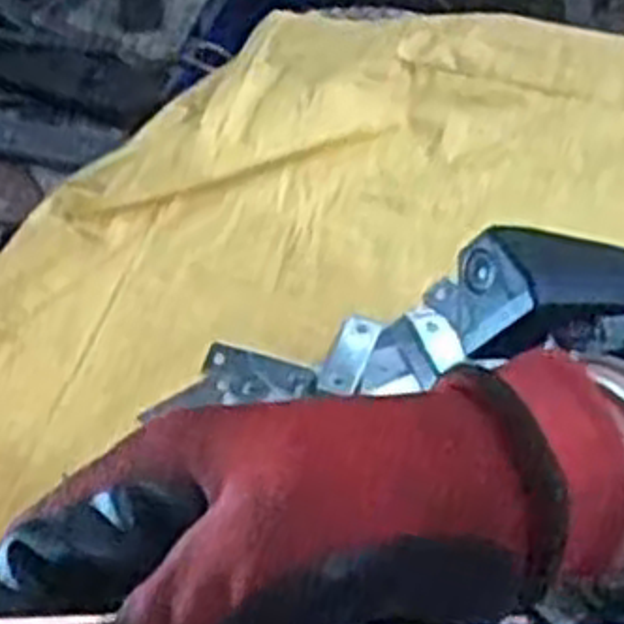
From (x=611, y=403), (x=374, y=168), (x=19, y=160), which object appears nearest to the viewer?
(x=611, y=403)

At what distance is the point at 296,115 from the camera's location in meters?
0.471

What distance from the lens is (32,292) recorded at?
0.430 m

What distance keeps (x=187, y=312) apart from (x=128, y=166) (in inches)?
2.49

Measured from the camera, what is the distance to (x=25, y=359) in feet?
1.350

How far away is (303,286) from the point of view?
0.437 m

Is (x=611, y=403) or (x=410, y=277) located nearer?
(x=611, y=403)

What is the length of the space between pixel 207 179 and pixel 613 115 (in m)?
0.148

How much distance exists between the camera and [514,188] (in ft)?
1.467

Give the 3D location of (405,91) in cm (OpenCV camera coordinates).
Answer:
(3.4, -8.1, 48.4)

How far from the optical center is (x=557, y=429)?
0.948ft

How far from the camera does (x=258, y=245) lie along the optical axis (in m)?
0.443

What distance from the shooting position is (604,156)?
0.457 metres

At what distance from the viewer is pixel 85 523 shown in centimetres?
28.3

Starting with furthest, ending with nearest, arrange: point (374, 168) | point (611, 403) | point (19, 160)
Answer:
point (19, 160) → point (374, 168) → point (611, 403)

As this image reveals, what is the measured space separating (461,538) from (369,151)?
226 millimetres

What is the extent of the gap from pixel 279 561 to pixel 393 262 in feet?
0.642

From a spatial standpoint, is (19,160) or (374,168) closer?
(374,168)

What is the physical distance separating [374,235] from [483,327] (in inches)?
4.29

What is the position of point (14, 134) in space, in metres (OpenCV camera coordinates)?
(-0.187, -0.110, 0.810)

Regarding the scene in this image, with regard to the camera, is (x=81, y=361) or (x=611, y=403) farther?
(x=81, y=361)

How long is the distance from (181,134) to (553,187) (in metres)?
0.132

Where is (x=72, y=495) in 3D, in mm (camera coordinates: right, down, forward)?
(-55, 42, 287)
